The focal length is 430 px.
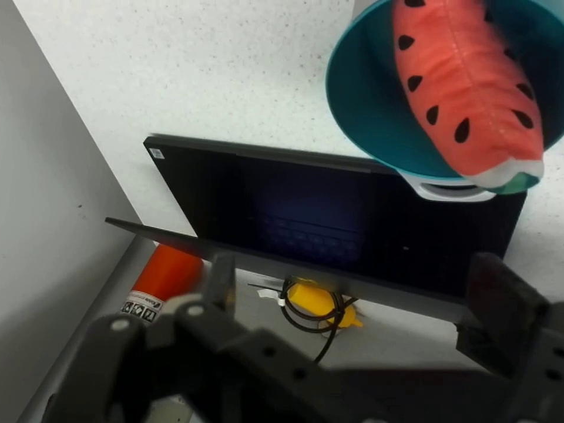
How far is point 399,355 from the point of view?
60.2 cm

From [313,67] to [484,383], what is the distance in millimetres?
268

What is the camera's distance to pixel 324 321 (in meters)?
0.600

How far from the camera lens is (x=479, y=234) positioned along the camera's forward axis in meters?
0.368

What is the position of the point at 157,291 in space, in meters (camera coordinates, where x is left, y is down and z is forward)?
(0.180, 0.115, 0.613)

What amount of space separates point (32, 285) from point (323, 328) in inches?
15.51

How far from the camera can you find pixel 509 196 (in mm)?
325

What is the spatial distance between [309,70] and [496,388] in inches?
10.71

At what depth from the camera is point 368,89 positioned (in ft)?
0.845

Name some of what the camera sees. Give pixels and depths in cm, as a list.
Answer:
- watermelon (467, 89): 20.4 cm
- yellow bottle (314, 300): 57.0 cm
- orange-red container (167, 274): 63.1 cm
- dark flat slab (311, 217): 44.2 cm

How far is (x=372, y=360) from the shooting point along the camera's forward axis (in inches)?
23.75

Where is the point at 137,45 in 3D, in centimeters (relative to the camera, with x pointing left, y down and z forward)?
(12.4, -14.2, 36.5)

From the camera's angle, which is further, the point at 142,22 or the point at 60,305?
the point at 60,305

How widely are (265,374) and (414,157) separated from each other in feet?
0.650

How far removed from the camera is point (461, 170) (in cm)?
20.8

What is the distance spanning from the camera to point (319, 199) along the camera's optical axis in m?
0.414

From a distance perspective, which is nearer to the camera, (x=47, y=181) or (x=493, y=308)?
(x=493, y=308)

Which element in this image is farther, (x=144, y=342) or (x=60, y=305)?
(x=60, y=305)
